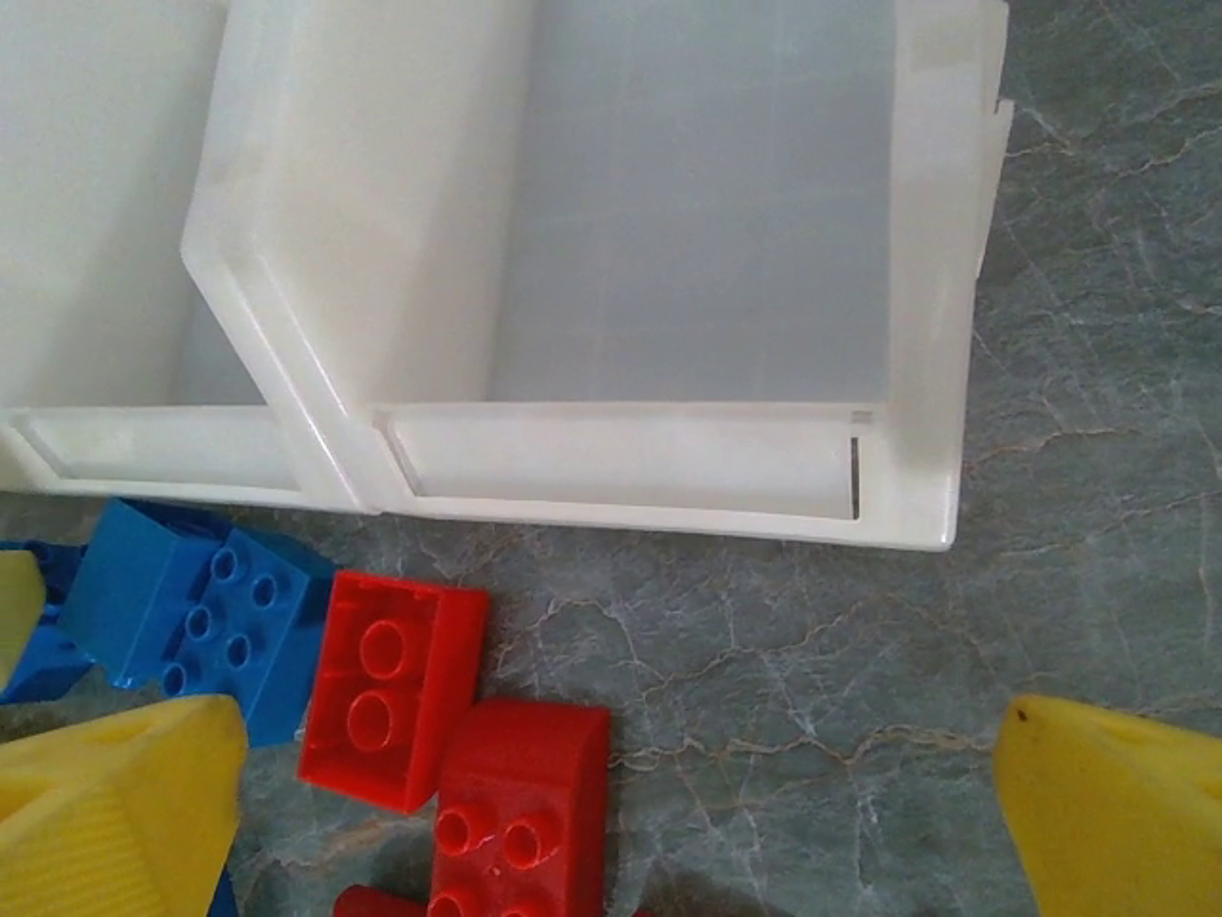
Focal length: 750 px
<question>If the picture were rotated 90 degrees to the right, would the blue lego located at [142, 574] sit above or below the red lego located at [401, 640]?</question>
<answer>above</answer>
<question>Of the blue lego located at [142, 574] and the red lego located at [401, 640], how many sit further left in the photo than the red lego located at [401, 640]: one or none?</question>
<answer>one</answer>
